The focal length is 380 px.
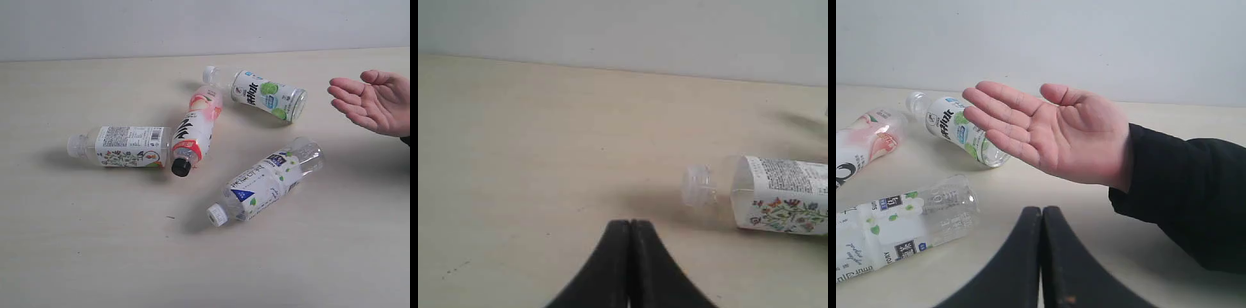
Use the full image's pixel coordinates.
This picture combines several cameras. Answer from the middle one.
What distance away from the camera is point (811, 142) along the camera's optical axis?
52.8 cm

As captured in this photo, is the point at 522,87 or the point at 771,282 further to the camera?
the point at 522,87

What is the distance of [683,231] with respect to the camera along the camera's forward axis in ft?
1.193

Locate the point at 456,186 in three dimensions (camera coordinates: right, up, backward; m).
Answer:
(-0.167, -0.032, -0.385)

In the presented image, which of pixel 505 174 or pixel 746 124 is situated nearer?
pixel 505 174

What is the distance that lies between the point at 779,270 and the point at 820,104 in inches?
15.76

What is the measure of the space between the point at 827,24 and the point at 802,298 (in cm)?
50.1

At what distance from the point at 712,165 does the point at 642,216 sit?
5.19 inches

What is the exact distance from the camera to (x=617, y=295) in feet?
0.252

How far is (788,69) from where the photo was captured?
2.235 ft

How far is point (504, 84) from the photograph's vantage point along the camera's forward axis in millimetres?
578

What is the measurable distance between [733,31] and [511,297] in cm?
54.0

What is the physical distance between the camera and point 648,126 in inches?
20.44

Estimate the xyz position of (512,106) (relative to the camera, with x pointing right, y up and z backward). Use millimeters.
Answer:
(-152, 65, -524)

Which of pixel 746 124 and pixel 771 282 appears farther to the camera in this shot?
pixel 746 124

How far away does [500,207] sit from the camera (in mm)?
367

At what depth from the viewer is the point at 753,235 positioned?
1.211 feet

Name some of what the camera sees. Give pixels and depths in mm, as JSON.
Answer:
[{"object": "flowered white label", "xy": [799, 197], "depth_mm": 337}]
